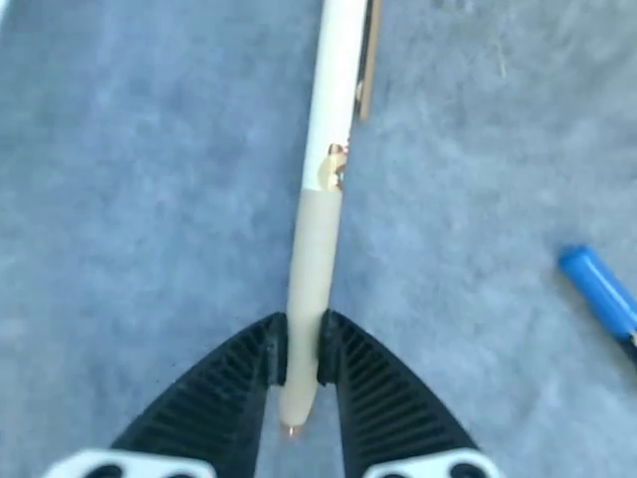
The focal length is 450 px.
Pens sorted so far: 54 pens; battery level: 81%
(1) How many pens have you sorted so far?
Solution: You have sorted 54 pens so far.
(2) Find the distance between pixel (52, 189) and the camera. Give it in m. Reply in plain English.
Solution: That's 0.128 m.
(3) what's the real distance the pen at (326, 140) to pixel (559, 26)
Give it in m. Reply in plain English.
Solution: Straight line: 0.064 m.
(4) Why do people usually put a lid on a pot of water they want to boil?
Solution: The lid traps heat, so the water boils sooner.
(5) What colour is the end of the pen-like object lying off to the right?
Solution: Its end is bright blue.
(6) Range to the pen at (326, 140) in m? Reply in plain English.
Solution: Somewhere near 0.116 m.
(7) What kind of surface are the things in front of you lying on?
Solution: A mottled blue-grey surface
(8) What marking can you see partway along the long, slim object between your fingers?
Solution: It has a small, irregular gold and brown patch.
